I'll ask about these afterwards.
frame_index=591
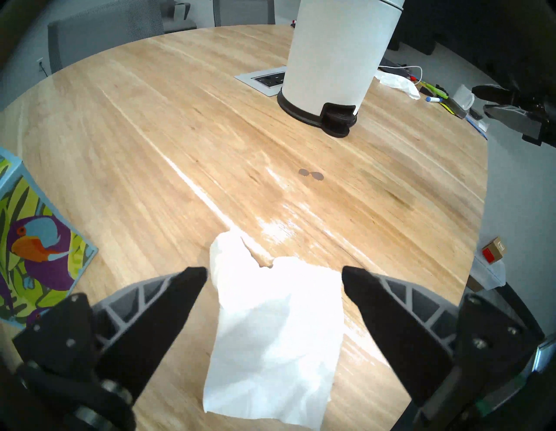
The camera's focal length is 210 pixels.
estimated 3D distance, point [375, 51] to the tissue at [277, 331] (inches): 16.7
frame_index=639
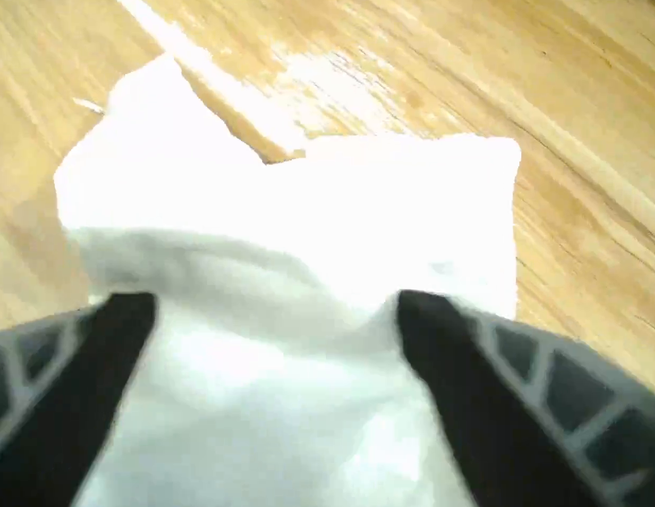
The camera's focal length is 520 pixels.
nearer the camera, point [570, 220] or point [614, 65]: point [570, 220]
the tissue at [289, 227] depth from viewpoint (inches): 4.5
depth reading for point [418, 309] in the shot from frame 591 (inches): 2.7
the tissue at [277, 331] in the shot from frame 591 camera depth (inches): 7.3
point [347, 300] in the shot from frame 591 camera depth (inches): 8.6
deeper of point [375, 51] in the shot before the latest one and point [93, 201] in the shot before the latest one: point [375, 51] in the shot before the latest one
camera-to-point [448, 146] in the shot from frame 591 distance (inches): 19.6
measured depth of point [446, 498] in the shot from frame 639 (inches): 5.4
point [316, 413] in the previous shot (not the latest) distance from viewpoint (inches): 5.9
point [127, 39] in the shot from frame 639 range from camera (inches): 7.2
